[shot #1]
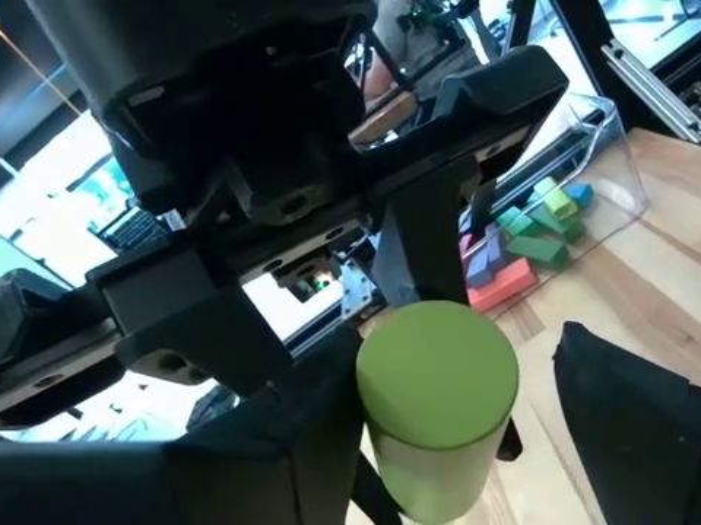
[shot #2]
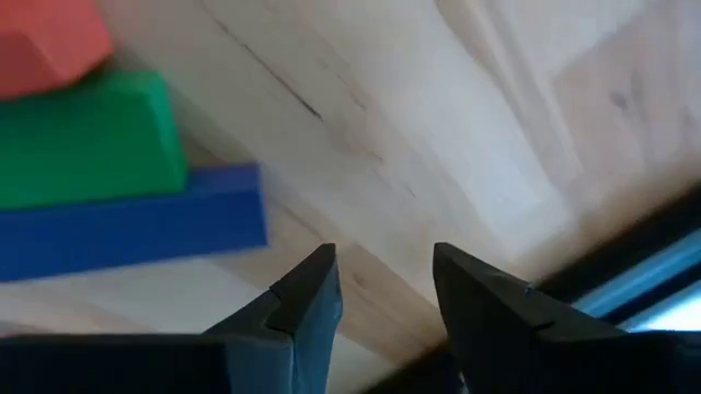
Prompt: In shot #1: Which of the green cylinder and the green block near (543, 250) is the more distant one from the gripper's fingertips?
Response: the green block

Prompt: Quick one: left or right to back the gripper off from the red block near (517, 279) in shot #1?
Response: left

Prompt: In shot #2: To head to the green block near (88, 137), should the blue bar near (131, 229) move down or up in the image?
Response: up

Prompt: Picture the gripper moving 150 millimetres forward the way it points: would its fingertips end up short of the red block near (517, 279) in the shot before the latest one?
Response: yes

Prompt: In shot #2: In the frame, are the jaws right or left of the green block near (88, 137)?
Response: right

